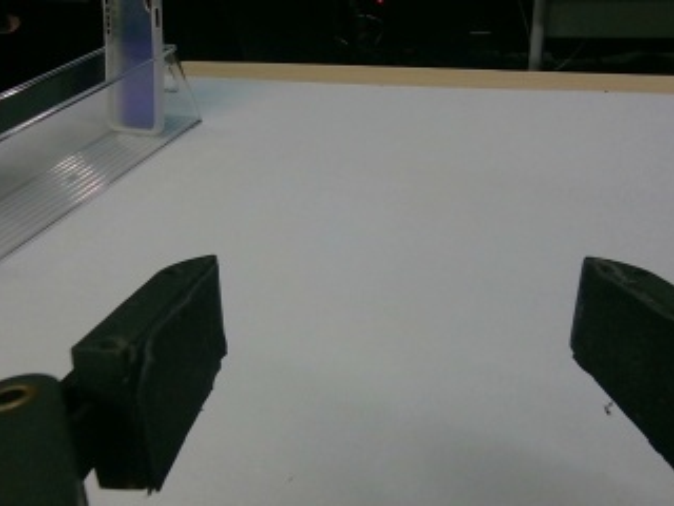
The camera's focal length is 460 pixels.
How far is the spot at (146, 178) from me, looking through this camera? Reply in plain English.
Measured from the camera, the spot at (146, 178) is 39.6 cm away.
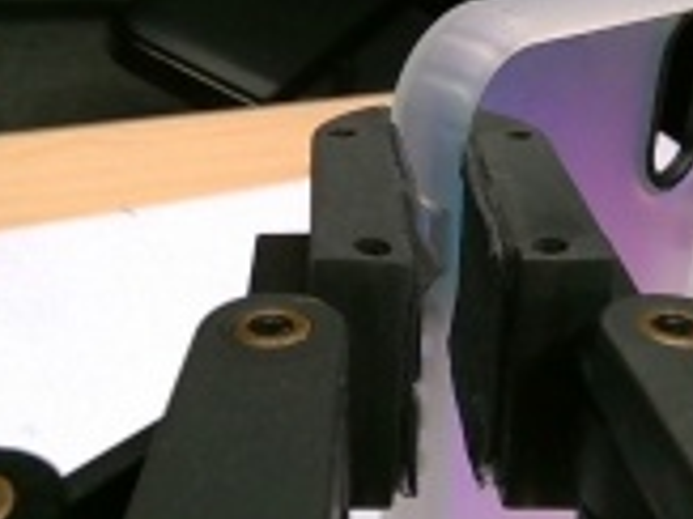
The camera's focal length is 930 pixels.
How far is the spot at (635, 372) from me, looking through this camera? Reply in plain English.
Measured from the camera, the spot at (635, 372) is 7.0 cm away.
